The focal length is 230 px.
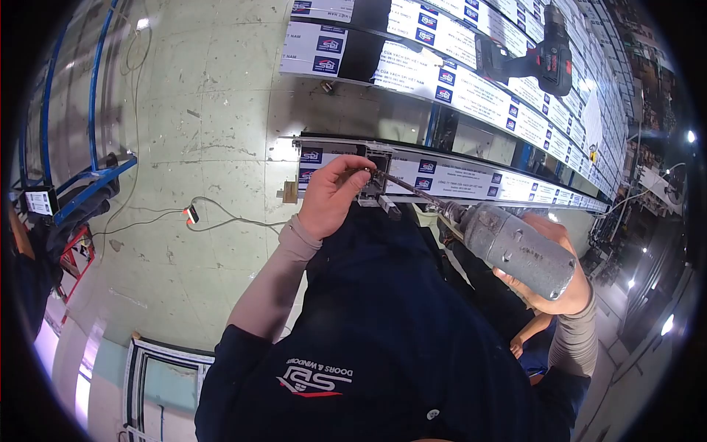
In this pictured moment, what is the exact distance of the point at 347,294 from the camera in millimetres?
288

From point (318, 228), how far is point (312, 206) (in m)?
0.031

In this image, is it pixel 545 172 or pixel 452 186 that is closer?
pixel 452 186

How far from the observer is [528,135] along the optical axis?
1.653ft

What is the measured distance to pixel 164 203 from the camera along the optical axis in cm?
105.8

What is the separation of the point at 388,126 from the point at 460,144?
0.578m

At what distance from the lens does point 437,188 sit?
504mm

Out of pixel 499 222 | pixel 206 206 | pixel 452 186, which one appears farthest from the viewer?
pixel 206 206

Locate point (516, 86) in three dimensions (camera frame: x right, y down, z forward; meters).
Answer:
(0.431, -0.342, 0.420)

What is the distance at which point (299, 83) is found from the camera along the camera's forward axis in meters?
1.002

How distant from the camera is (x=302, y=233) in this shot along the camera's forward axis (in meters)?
0.300

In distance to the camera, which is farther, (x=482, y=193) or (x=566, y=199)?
(x=566, y=199)

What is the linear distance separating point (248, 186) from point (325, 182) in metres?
1.089

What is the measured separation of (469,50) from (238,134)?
1.129m

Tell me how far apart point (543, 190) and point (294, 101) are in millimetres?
1226

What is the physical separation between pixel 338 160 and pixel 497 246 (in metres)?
0.220

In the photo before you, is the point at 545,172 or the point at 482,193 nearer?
the point at 482,193

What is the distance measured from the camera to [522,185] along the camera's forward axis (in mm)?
586

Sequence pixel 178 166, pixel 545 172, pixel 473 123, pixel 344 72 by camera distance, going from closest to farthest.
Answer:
pixel 344 72 < pixel 545 172 < pixel 178 166 < pixel 473 123

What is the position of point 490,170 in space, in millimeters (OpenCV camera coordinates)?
(357, -116, 522)

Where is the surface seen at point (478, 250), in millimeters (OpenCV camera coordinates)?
(108, 32, 177)

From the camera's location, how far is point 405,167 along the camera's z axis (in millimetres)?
457

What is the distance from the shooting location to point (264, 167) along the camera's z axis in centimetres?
117.7
